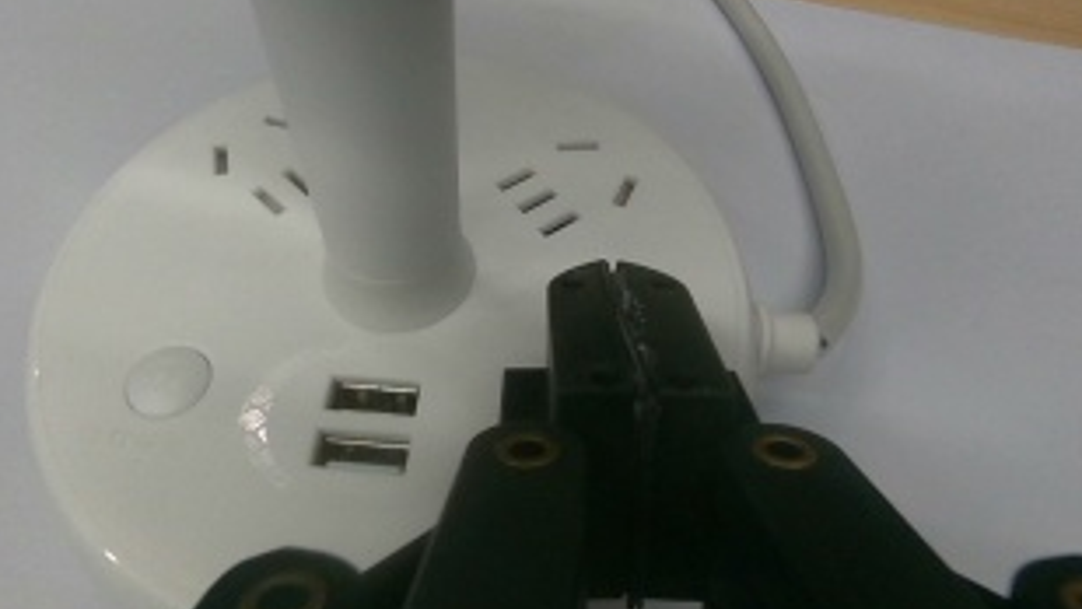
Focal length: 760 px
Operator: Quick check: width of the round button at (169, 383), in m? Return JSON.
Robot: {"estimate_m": 0.013}
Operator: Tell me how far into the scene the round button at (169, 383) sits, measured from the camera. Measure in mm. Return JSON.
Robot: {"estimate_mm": 115}
